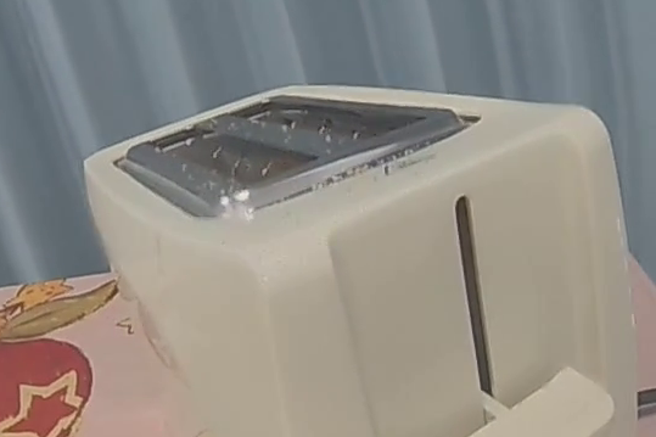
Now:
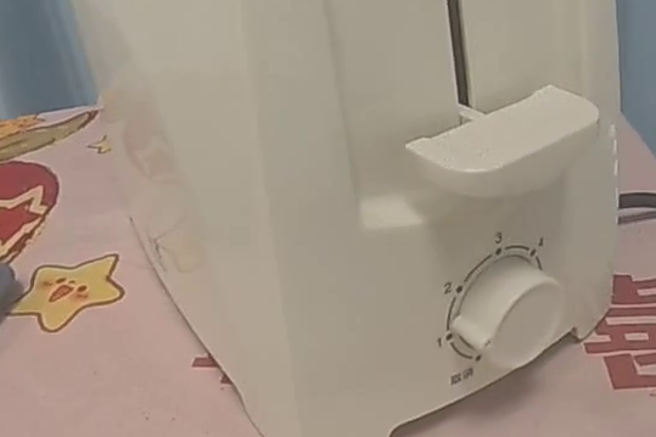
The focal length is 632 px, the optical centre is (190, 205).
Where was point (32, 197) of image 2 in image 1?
[66, 385]
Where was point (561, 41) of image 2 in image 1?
[578, 321]
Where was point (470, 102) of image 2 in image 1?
[493, 392]
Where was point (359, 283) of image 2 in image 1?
out of view
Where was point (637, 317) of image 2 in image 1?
out of view
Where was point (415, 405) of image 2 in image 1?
out of view
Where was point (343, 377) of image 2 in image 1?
out of view
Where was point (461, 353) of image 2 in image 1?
out of view
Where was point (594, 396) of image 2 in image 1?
out of view
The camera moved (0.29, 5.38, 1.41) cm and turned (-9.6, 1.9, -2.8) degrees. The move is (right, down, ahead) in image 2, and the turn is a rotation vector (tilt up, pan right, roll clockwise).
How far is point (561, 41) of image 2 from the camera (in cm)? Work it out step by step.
Match in image 1: (578, 321)
Lens distortion: too large to triangulate
Depth by eye ≈ 15.0 cm
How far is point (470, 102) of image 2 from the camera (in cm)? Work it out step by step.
Match in image 1: (493, 392)
Lens distortion: too large to triangulate
Depth by eye ≈ 14.9 cm
